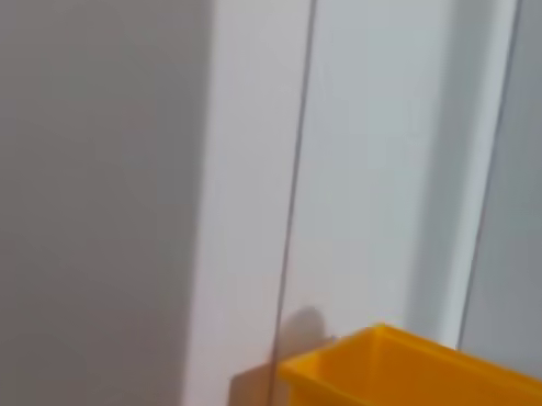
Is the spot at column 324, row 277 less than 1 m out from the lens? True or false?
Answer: true
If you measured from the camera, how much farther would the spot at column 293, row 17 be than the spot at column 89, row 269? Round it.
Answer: ~0.09 m
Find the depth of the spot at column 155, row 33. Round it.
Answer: ~0.35 m
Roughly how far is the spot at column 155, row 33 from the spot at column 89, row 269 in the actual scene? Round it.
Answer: ~0.12 m
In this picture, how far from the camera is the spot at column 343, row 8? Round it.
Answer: ~0.48 m
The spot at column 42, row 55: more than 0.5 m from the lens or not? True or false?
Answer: false
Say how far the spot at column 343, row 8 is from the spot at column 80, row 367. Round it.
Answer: ~0.30 m
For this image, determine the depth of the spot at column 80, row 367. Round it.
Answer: ~0.35 m
